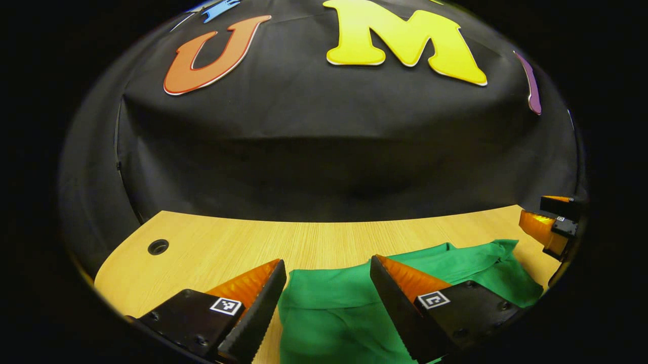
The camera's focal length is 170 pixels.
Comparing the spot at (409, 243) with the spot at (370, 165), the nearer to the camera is the spot at (409, 243).
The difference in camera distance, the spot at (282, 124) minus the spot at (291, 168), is -3.5 centimeters.
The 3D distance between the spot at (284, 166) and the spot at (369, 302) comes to 23.2 centimeters.
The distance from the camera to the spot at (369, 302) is 11.2 centimeters.
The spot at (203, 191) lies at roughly 27.3 centimeters from the camera.
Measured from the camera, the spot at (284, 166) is 24.4 centimeters away.
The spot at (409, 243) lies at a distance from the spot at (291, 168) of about 21.7 centimeters.
